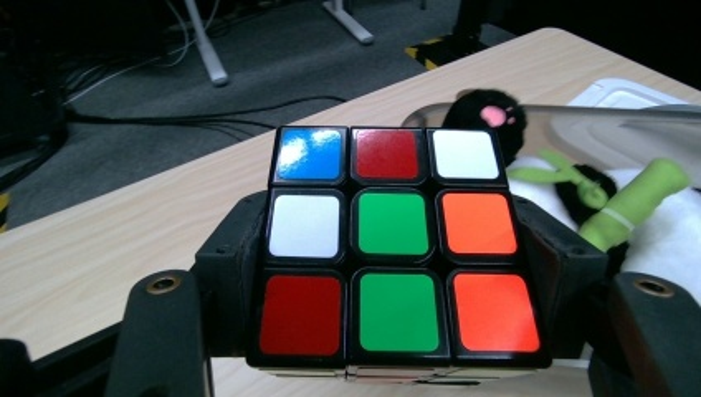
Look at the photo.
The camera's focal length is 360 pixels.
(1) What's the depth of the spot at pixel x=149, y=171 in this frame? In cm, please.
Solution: 127.9
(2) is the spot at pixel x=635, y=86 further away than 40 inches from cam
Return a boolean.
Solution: false
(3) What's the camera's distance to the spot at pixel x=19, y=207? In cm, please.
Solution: 117.5
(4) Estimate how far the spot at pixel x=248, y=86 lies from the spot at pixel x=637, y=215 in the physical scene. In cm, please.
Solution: 162.8
